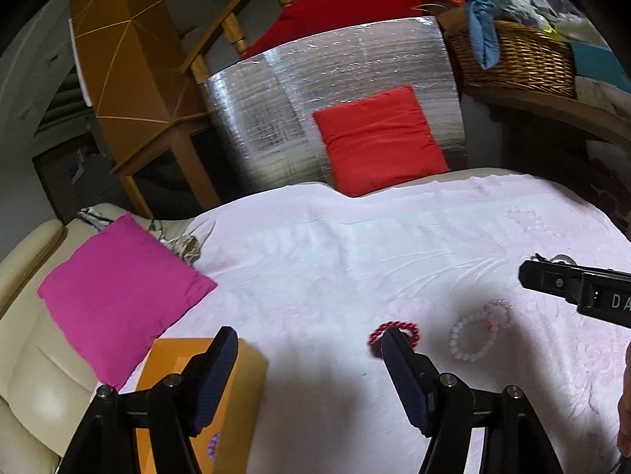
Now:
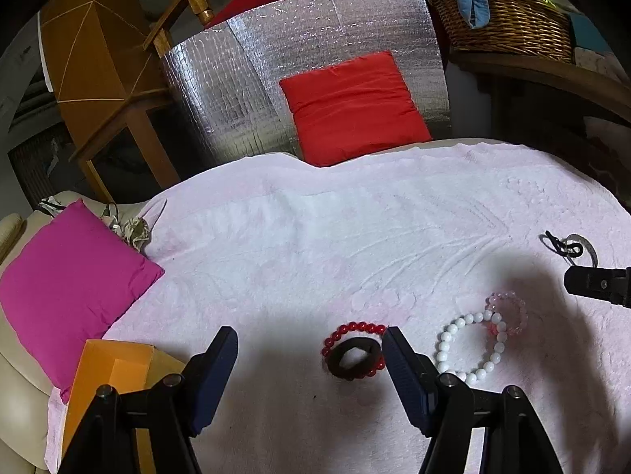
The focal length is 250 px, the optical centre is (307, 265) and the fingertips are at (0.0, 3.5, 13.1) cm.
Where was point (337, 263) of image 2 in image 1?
[377, 279]
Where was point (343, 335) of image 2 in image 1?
[384, 331]
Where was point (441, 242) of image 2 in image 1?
[454, 264]
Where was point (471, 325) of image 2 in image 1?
[473, 323]
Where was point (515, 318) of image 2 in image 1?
[504, 317]
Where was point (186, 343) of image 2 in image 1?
[254, 341]
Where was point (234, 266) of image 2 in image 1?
[289, 280]
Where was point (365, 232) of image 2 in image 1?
[396, 256]
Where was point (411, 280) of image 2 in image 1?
[431, 292]
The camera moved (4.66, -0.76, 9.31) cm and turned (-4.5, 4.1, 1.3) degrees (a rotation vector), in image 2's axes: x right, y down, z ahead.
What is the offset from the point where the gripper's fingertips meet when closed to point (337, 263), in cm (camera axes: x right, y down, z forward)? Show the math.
In image 1: (377, 279)
Lens distortion: too large to triangulate
Estimated depth ~ 29.8 cm
Right of the camera = (x - centre x) * depth / focal length = (337 - 307) * 29.8 / 250 = 3.6 cm
Down from the camera = (y - centre y) * depth / focal length = (263 - 265) * 29.8 / 250 = -0.2 cm
Offset = (right, down, depth) - fingertips = (3.6, -0.2, 29.8) - (0.0, 3.5, 13.1) = (3.6, -3.7, 16.7) cm
Between the fingers? no
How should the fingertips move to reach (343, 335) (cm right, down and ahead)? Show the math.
In image 1: (384, 331)
Lens distortion: small
With the camera's turn undone = (384, 331) rotated by (4.5, -4.1, -1.3) degrees = (365, 308)
Parallax in y = 308 - 335 = -27 px
Pixels from centre = 308 - 265 = 43 px
Depth = (focal length * move down - pixels from centre * move ahead) / parallax = (250 * (-0.76) - 43 * 9.31) / (-27) = (-190 - 400.33) / (-27) = -590.33 / (-27) = 21.9 cm
Right of the camera ~ 3.3 cm
Down from the camera ~ 6.3 cm
Offset = (right, down, depth) - fingertips = (3.3, 6.3, 21.9) - (0.0, 3.5, 13.1) = (3.3, 2.8, 8.8) cm
Between the fingers? no
